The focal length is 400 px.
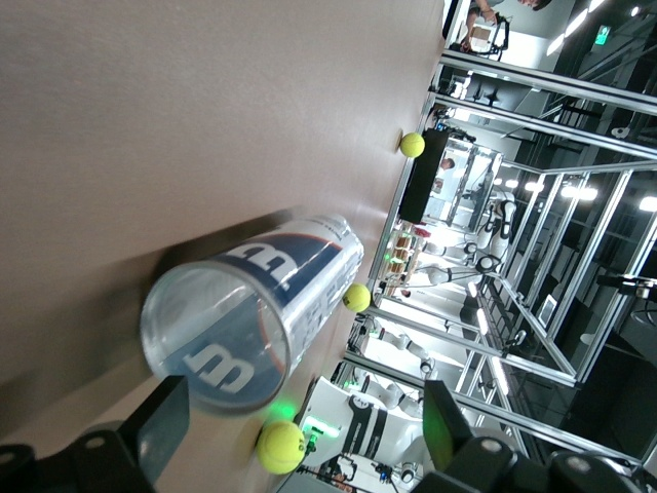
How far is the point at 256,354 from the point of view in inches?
8.76

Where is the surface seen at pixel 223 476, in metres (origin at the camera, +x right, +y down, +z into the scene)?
(-0.115, 0.240, 0.420)

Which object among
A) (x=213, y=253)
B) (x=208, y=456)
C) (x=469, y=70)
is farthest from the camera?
(x=469, y=70)

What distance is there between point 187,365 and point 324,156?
10.38 inches

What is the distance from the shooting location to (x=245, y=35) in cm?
19.5

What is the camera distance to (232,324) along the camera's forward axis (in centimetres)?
23.4

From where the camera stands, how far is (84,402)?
16.6 cm

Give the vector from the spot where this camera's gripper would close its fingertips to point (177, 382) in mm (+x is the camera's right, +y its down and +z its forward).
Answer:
(-45, -15, -23)

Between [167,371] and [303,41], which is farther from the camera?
[303,41]

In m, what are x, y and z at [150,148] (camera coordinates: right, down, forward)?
(-0.071, -0.040, 0.156)

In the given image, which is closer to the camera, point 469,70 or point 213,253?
point 213,253

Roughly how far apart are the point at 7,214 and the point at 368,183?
0.683m

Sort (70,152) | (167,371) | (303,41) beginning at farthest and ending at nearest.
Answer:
1. (303,41)
2. (167,371)
3. (70,152)

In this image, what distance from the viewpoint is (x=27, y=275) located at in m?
0.121

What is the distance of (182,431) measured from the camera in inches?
5.68

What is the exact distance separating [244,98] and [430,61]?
117.0cm

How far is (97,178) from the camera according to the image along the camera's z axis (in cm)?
13.5

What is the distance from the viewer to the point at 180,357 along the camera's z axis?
20.6cm

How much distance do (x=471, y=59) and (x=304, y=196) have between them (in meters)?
1.238

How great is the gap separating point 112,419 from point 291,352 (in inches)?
3.60

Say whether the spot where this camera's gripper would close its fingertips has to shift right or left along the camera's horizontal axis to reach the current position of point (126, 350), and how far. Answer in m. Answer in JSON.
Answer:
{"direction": "left", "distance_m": 0.085}

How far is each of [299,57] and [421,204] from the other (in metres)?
1.925

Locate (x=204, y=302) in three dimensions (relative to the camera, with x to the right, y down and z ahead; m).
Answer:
(-0.071, 0.029, 0.221)

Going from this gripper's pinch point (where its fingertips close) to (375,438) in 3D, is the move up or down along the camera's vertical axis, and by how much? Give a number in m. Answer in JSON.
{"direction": "down", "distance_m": 0.351}

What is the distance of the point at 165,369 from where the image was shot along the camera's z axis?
19.9cm

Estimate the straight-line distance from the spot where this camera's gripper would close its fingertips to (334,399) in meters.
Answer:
0.797
